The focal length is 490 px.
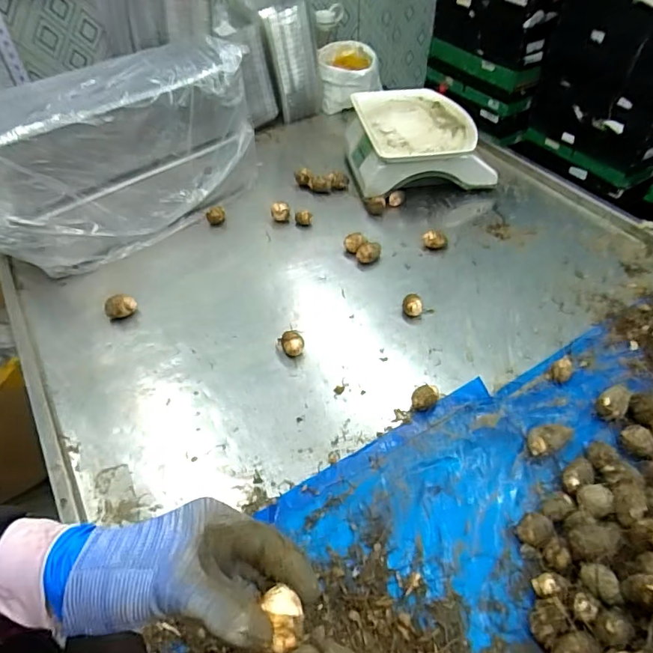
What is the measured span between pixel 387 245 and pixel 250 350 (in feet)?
1.121

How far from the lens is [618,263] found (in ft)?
2.940

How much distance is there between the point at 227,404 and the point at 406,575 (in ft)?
1.069

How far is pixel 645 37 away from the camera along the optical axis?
1179 mm

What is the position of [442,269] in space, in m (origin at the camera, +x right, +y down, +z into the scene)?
(0.212, -0.104, 0.900)

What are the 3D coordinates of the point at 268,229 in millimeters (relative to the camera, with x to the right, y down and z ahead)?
(-116, -194, 980)

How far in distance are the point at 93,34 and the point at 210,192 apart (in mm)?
535

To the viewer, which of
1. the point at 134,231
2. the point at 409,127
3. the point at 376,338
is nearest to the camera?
the point at 376,338

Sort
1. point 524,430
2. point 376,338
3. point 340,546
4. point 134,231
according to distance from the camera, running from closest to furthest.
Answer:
point 340,546, point 524,430, point 376,338, point 134,231

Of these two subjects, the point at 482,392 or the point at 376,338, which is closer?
the point at 482,392

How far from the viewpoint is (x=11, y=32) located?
1077 millimetres

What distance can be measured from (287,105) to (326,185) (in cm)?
30.7

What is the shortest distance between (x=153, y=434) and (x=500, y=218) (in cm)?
76.4

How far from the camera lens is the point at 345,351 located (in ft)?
2.545

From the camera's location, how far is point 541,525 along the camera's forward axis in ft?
1.826

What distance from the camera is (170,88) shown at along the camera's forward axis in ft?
2.720

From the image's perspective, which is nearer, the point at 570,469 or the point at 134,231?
the point at 570,469

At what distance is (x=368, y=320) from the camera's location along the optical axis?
2.683 ft

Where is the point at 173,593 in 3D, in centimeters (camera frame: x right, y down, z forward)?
(-8.9, 15.5, 28.4)

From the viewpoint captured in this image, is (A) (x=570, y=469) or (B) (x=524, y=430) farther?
(B) (x=524, y=430)

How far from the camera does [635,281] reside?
0.865m

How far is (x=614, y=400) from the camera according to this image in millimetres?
657

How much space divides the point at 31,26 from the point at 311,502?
1190 mm
